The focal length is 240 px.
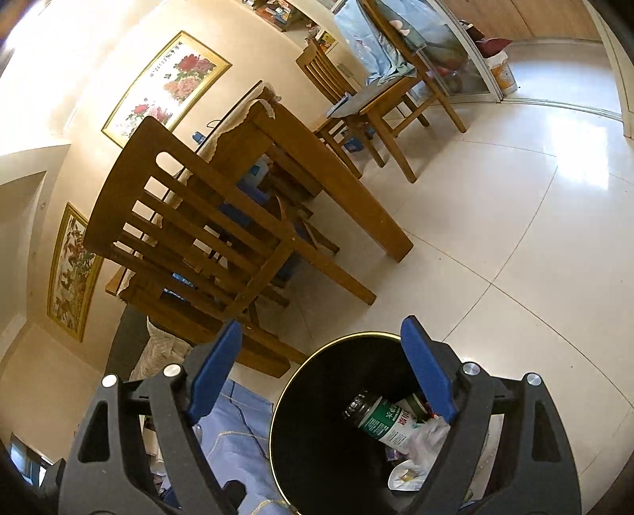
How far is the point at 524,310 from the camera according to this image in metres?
0.450

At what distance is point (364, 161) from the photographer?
1644mm

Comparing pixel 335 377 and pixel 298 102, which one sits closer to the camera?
pixel 335 377

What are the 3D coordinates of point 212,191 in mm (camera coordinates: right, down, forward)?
(-282, -170, 589)

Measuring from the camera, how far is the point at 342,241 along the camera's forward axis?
4.157 ft

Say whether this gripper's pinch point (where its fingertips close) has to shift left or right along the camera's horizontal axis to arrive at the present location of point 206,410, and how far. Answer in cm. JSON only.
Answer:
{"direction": "left", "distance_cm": 4.2}

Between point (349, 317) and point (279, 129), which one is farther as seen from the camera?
point (349, 317)

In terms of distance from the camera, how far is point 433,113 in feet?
4.355

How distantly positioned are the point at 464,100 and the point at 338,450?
70.48 inches

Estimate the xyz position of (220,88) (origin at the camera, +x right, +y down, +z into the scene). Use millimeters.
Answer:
(-860, -1450, 1632)

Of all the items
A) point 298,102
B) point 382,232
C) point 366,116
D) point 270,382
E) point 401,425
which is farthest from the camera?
point 298,102

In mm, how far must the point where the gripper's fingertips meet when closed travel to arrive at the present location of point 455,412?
85

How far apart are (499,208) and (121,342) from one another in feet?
11.225

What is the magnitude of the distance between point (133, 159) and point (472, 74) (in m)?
1.662

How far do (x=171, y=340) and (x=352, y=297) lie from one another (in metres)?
1.341

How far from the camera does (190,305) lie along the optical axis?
81.0 centimetres

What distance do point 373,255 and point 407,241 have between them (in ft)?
0.646

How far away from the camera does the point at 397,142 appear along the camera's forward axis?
4.797 ft

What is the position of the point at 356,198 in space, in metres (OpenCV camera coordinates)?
(0.115, -0.175, 0.734)

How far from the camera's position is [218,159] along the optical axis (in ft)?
1.870

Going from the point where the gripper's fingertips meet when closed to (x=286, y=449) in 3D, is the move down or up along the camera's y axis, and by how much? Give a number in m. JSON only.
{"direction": "down", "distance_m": 0.226}

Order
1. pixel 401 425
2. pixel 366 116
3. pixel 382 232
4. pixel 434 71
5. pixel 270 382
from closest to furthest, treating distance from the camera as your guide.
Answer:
pixel 401 425, pixel 382 232, pixel 366 116, pixel 270 382, pixel 434 71

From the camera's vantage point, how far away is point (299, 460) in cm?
24.6

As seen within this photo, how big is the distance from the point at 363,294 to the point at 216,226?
1.776 ft

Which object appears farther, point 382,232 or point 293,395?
point 382,232

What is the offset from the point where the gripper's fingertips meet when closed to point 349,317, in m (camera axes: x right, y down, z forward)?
(0.115, 0.204, 0.792)

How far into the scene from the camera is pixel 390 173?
1.303m
